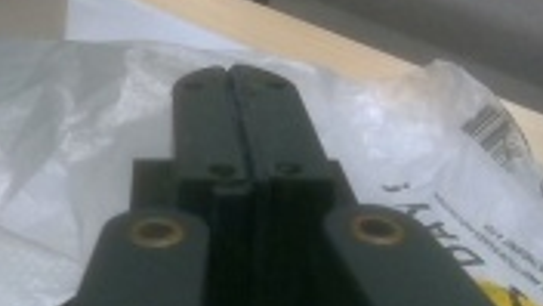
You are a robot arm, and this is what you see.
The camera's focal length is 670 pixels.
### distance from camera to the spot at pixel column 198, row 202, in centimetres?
8.2

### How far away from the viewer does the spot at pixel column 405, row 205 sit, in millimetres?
338

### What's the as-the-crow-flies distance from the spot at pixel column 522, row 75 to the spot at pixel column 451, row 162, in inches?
64.6

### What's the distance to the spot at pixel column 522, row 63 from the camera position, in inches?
76.3

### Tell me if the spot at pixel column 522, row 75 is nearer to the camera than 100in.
Yes.

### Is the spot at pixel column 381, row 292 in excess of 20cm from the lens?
No.

